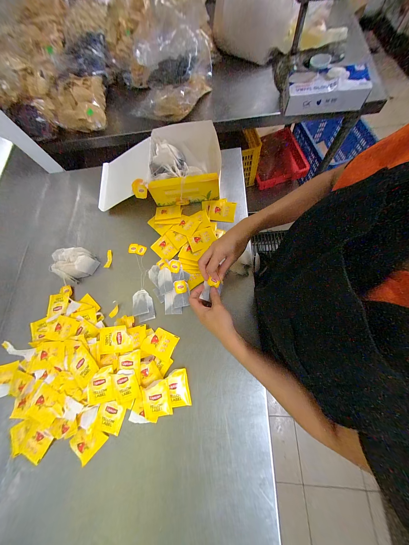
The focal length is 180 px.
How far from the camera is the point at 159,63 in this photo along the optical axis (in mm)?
605

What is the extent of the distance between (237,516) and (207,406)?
6.55 inches

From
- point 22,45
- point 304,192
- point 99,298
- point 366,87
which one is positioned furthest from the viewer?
point 22,45

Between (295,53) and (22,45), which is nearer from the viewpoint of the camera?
(295,53)

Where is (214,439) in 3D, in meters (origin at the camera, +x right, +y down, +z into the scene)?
(0.019, 0.323, 0.344)

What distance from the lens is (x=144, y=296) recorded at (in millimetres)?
448

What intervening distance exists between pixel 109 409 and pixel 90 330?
173 mm

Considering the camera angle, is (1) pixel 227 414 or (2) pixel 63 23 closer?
(1) pixel 227 414

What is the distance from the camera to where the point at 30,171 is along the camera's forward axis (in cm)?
56.6

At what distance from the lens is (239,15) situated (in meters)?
0.675

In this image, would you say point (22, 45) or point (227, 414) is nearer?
point (227, 414)

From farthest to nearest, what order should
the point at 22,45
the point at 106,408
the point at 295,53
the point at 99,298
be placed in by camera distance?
1. the point at 22,45
2. the point at 295,53
3. the point at 99,298
4. the point at 106,408

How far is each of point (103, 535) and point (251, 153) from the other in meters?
1.584

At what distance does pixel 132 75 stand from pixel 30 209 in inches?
27.68

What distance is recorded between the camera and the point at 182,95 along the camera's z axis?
614 mm

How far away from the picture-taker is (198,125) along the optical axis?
50.0 centimetres

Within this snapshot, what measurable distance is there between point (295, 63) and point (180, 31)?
418 mm

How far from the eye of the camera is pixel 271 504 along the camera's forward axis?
307 millimetres

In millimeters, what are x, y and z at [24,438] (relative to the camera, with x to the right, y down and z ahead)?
(-387, 357, 382)

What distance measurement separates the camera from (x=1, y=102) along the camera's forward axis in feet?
2.086

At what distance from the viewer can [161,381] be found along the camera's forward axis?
0.367 metres

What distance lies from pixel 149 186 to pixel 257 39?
2.755ft

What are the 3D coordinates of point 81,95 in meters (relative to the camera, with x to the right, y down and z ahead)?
(-0.467, -0.673, 0.675)
